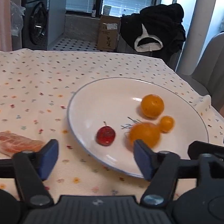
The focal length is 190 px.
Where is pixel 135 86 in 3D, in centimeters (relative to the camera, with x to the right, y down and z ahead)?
(4.2, -4.5, 33.9)

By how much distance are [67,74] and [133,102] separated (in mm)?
156

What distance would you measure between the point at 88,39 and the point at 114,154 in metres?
2.63

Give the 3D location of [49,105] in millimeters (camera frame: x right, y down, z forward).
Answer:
(-102, -10, 306)

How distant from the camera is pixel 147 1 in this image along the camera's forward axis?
2.37 m

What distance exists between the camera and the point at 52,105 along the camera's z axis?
1.004ft

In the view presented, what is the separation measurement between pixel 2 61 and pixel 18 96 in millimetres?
139

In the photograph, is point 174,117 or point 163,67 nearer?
point 174,117

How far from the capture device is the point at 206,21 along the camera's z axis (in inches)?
41.23

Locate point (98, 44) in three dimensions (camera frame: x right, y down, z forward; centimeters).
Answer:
(-16.6, -86.8, 240.7)

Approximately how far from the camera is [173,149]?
0.890ft

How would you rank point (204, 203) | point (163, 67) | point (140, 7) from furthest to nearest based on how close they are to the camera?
point (140, 7), point (163, 67), point (204, 203)

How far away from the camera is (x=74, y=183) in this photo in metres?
0.20

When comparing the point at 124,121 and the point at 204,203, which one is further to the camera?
the point at 124,121

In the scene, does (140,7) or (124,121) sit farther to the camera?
(140,7)

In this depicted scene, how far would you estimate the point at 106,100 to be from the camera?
313 mm

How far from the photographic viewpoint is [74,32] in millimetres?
2593

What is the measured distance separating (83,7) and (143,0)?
0.86 m

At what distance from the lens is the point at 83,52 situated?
0.50 meters

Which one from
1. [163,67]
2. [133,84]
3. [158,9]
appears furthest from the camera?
[158,9]

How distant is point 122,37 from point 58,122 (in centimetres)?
106.5

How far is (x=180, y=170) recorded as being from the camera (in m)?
0.09

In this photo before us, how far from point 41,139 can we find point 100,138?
7.9 centimetres
